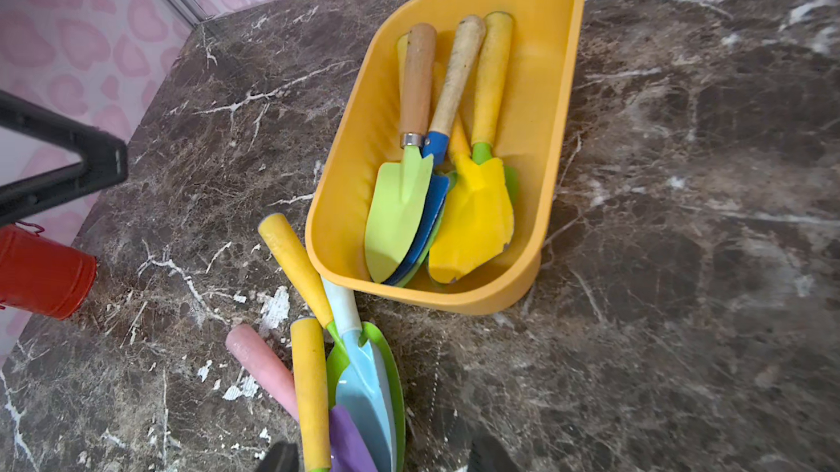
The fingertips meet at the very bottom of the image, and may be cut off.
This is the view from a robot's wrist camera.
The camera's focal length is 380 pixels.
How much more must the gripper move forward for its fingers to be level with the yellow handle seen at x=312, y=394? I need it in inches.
5.2
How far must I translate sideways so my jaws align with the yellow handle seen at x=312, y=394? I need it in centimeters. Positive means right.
-4.5
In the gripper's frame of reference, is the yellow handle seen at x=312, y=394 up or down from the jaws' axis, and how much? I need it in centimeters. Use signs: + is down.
11.7
